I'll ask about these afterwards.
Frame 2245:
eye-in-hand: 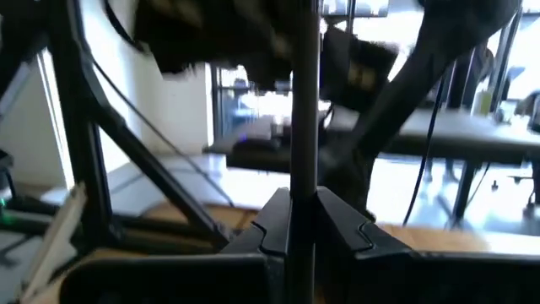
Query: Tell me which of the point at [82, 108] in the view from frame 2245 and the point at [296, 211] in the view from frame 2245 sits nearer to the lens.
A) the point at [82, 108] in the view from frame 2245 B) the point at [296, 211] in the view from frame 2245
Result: B)
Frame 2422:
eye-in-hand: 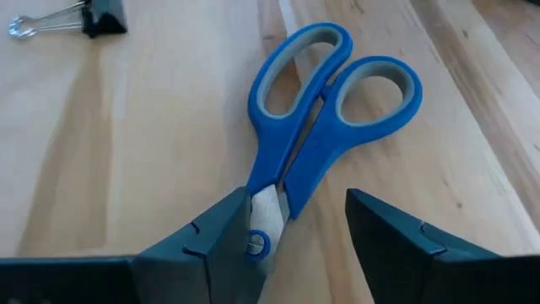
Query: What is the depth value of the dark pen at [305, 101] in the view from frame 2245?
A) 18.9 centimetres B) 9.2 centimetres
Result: B)
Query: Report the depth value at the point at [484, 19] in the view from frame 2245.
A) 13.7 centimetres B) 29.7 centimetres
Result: B)
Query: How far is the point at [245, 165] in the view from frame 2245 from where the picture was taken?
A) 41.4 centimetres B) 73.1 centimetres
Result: B)
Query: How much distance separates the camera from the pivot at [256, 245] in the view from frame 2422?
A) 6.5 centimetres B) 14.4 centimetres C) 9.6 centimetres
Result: C)
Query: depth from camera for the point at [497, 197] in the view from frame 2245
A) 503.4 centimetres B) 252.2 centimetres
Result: B)
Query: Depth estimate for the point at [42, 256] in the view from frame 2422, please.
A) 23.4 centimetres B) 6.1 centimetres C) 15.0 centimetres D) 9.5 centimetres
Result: D)
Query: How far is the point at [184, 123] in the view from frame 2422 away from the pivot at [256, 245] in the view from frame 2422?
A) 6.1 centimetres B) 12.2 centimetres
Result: A)
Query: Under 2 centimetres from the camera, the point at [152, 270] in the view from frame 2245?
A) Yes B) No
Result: B)
